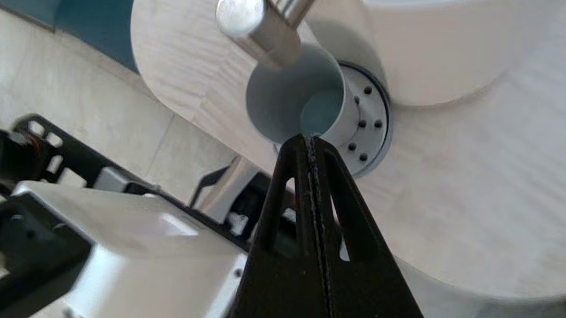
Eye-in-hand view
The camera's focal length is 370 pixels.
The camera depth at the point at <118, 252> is 29.4 centimeters.
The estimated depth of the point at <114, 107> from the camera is 152.7 centimeters.
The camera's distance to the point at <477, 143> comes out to 35.2 centimeters.
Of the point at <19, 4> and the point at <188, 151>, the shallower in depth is the point at <19, 4>.
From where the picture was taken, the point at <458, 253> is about 35.3 centimeters away.
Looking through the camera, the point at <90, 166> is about 59.0 centimeters away.
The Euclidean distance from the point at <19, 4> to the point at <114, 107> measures 57.4 centimeters.
